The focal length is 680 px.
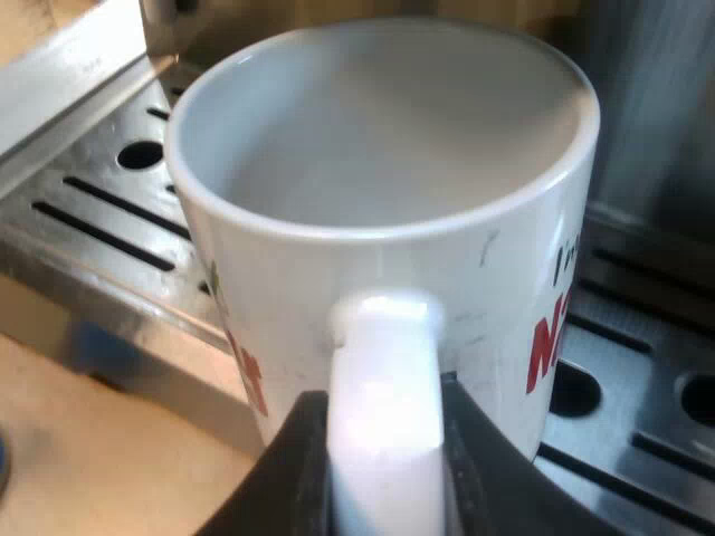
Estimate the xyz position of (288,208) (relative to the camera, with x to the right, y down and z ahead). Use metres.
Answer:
(-0.020, -0.018, 0.169)

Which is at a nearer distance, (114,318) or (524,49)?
(524,49)

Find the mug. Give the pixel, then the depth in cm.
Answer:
[380, 168], 17.3 cm

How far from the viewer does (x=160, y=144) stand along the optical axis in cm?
27.7

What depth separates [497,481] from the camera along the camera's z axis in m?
0.076

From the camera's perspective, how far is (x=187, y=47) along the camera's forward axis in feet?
0.982

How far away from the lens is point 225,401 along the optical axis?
0.707 feet

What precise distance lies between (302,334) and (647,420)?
126 millimetres

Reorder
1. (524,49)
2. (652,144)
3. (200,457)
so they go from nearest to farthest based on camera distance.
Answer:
(524,49)
(652,144)
(200,457)

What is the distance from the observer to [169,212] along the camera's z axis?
0.253 metres

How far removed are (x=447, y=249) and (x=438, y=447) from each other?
3.1 cm

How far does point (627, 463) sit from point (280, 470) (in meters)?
0.139

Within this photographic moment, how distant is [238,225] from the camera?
10.8cm

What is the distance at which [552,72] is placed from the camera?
14.3 centimetres

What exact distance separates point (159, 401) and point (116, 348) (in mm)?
25

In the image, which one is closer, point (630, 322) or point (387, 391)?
point (387, 391)

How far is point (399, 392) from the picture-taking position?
9.4 centimetres

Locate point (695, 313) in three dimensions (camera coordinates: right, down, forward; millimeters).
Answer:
(106, 11, 222)
